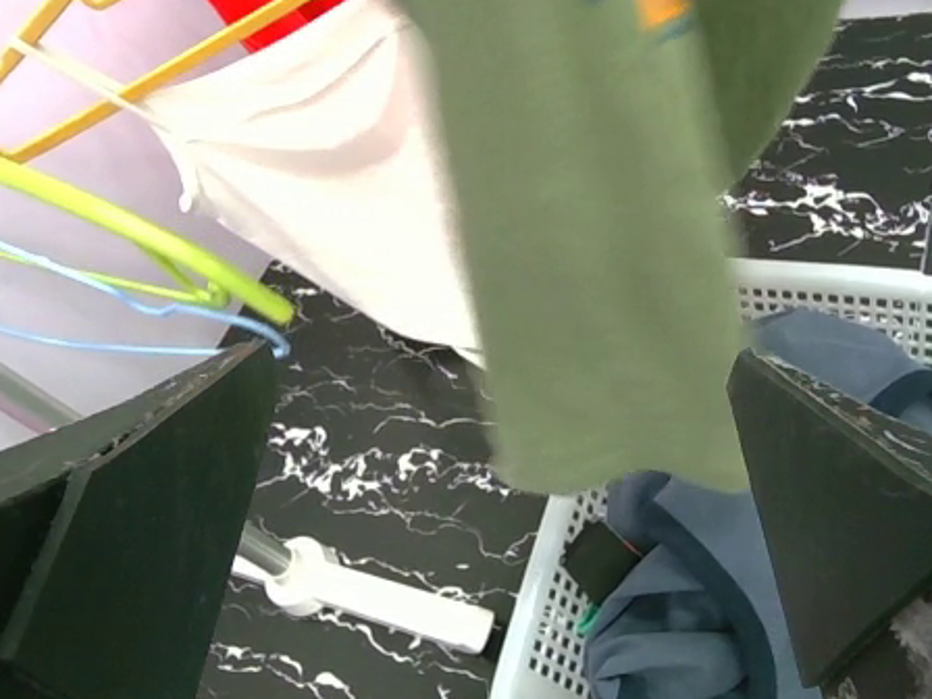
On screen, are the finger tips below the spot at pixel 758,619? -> no
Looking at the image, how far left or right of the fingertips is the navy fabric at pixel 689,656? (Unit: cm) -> 9.8 centimeters to the right
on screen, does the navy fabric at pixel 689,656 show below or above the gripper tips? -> below
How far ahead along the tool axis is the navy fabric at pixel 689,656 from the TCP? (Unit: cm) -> 3.9 centimeters
